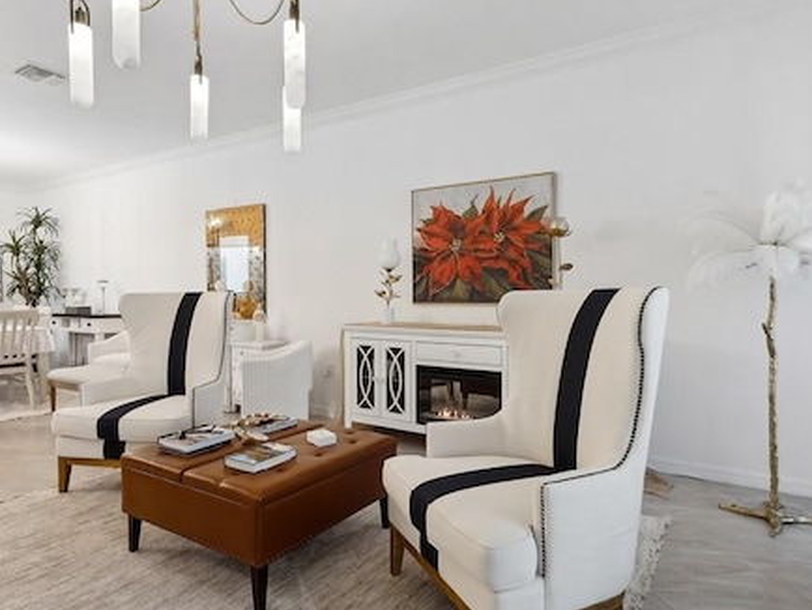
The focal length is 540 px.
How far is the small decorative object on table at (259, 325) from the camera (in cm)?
484.8
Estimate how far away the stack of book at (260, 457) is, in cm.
203.8
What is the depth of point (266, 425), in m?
2.539
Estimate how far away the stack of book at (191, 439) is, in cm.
223.6
